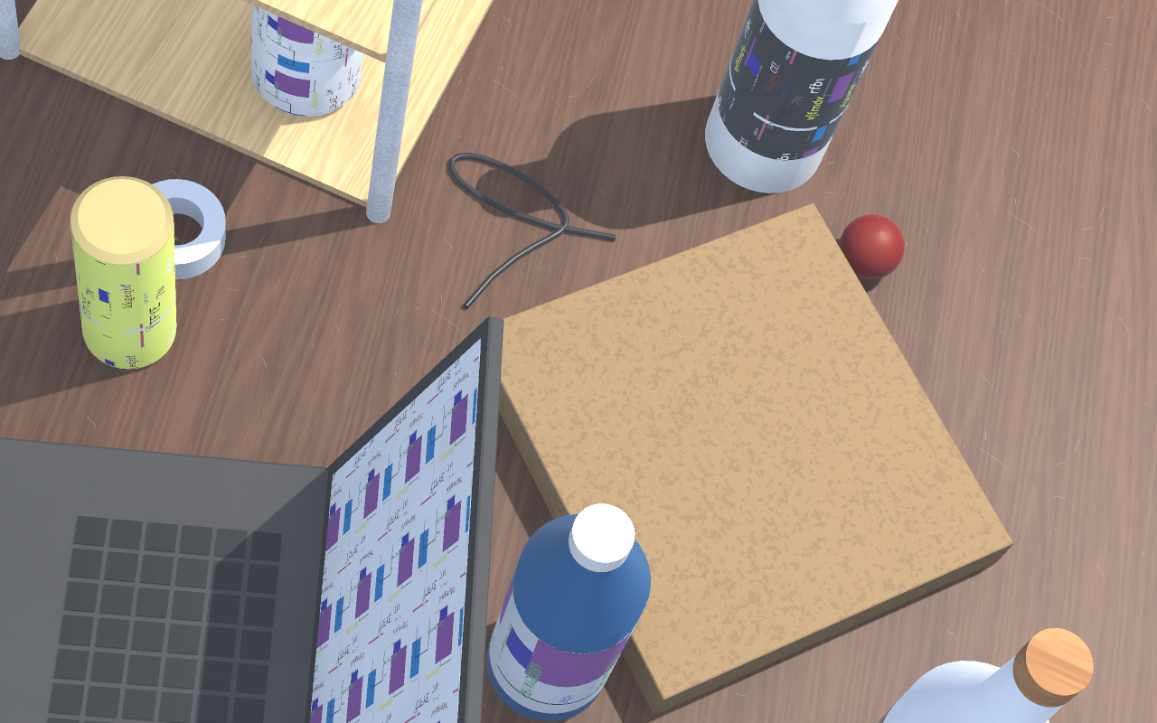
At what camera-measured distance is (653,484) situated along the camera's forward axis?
4.087 feet

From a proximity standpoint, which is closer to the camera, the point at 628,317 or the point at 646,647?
the point at 646,647

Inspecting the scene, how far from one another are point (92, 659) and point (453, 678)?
264 mm

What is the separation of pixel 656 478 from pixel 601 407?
0.053m

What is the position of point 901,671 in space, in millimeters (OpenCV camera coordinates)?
(183, 176, 1252)

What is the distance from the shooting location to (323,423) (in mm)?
1265

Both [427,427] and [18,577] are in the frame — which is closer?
[427,427]

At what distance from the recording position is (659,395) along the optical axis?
1.271 metres

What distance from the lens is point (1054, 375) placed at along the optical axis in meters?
1.352

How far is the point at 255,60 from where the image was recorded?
4.325 ft

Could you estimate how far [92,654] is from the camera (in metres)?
1.174

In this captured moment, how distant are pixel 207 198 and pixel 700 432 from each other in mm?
320

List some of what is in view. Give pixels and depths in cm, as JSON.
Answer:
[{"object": "box", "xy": [745, 449], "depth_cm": 126.4}, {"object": "bottle", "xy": [568, 613], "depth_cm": 107.7}]

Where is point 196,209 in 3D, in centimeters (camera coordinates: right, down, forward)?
(-22.4, -9.0, 129.7)

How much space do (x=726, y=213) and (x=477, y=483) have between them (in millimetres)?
392

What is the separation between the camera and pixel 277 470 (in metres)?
1.235

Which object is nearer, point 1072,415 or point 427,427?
point 427,427

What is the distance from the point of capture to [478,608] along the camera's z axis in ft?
3.292
